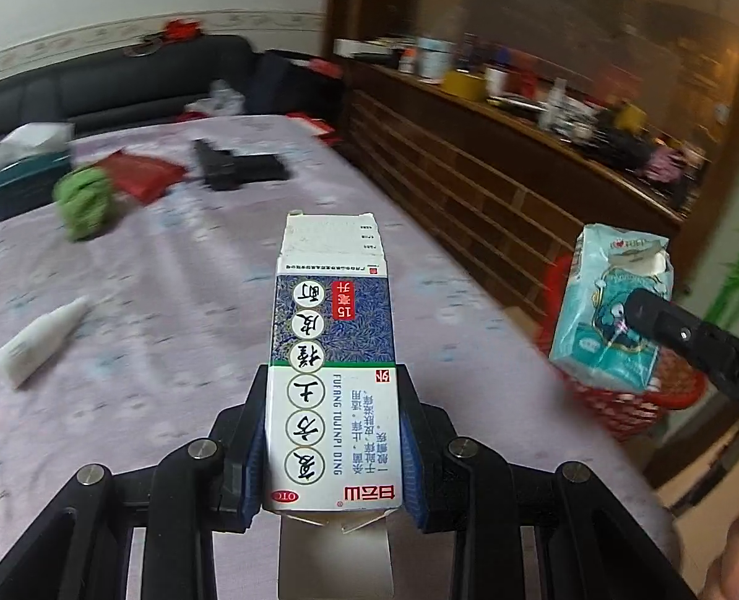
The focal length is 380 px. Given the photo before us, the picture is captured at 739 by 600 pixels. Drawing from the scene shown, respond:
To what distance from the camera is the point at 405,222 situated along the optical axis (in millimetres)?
428

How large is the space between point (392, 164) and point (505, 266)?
0.460 meters

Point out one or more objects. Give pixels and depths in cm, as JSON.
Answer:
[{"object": "crumpled green bag", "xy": [83, 200], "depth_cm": 30.0}, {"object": "tissue box", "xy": [26, 169], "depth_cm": 31.6}, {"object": "red packet", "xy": [144, 172], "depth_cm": 40.4}, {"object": "dark sofa", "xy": [88, 94], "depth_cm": 96.8}, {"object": "white tube", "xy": [39, 339], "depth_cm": 19.7}, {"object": "lilac cloth", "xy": [150, 268], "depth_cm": 30.6}]

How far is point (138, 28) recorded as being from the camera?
1.068 m

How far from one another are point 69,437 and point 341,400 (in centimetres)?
21.1

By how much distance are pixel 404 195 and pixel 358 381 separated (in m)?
0.978

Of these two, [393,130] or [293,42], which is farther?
[293,42]

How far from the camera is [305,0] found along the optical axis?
1356 millimetres

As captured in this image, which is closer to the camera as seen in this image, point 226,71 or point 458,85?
point 458,85

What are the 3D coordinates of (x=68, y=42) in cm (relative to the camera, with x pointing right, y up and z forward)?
(-122.8, 106.3, 92.4)

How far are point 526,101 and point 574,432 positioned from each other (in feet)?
2.256

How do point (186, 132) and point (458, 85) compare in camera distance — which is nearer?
point (186, 132)

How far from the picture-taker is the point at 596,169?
1.759 feet

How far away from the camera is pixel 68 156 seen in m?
0.352

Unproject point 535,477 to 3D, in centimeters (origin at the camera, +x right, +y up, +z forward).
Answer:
(3.8, -4.0, 7.3)

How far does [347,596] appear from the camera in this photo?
7.4 centimetres

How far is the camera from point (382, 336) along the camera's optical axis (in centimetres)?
10.1

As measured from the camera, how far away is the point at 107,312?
25.7 cm
